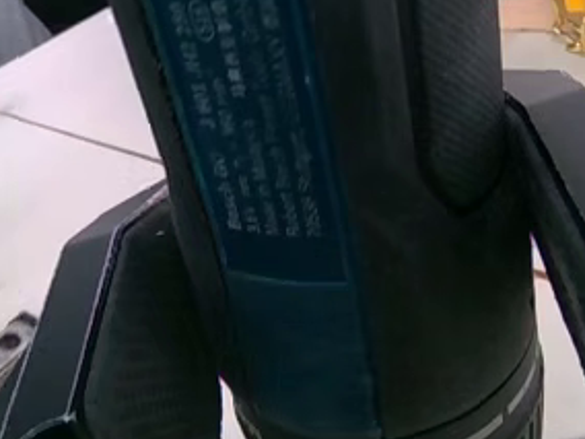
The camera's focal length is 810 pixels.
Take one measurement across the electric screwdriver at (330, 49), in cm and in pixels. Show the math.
Physical size: about 3.1 cm
Endpoints: (134, 69), (497, 33)
Apparent size = sqrt((497 - 134)^2 + (69 - 33)^2) = 365 px
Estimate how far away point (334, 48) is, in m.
0.060
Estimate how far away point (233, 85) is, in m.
0.062
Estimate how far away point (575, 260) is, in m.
0.061
